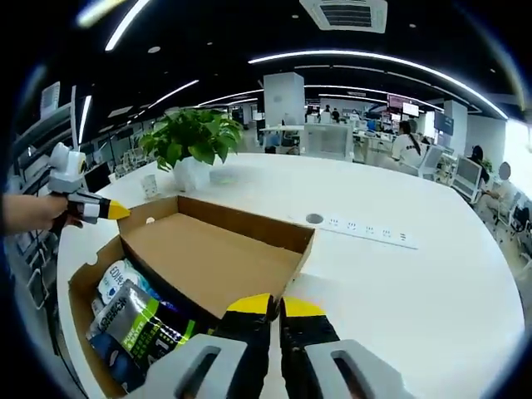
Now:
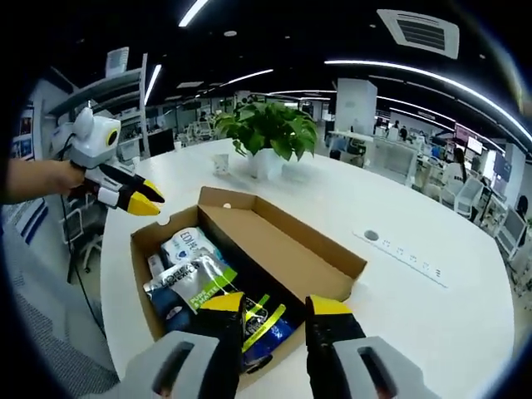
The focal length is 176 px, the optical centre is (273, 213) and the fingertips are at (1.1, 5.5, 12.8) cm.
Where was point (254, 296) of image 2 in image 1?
[176, 326]
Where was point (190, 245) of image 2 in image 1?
[118, 280]
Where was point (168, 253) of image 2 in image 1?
[101, 293]
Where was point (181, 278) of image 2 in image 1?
[113, 318]
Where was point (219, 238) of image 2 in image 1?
[143, 265]
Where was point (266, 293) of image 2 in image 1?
[190, 319]
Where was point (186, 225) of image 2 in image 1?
[114, 259]
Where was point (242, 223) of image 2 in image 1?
[166, 231]
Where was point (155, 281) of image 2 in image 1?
[93, 327]
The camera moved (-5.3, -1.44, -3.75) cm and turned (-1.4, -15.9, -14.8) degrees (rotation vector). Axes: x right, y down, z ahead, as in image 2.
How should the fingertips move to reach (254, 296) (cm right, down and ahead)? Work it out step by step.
Same point in image 1: (176, 326)
Lens distortion: too large to triangulate
Depth by eye ≈ 18.7 cm
Right of the camera ≈ -2.2 cm
Down from the camera ≈ 9.6 cm
From the fingertips = (right, down, depth) − fingertips = (-2.2, 9.6, 18.7) − (1.1, 5.5, 12.8) = (-3.3, 4.1, 5.9) cm
Between the fingers? no
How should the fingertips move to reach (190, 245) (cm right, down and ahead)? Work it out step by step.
Same point in image 1: (118, 280)
Lens distortion: too large to triangulate
Depth by eye ≈ 26.3 cm
Right of the camera ≈ -13.7 cm
Down from the camera ≈ 5.3 cm
From the fingertips = (right, down, depth) − fingertips = (-13.7, 5.3, 26.3) − (1.1, 5.5, 12.8) = (-14.8, -0.2, 13.5) cm
Between the fingers? no
